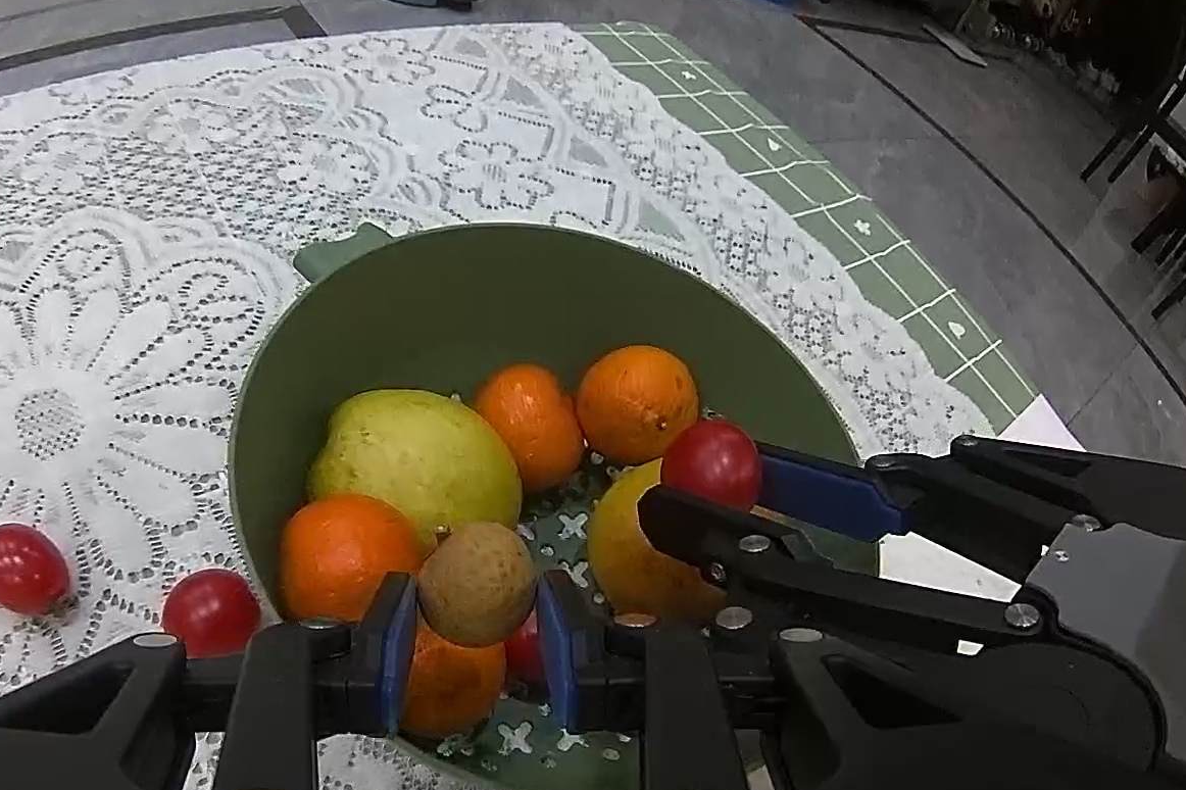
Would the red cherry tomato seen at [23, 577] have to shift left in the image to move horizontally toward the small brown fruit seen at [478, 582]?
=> no
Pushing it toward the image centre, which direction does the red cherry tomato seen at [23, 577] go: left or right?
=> right
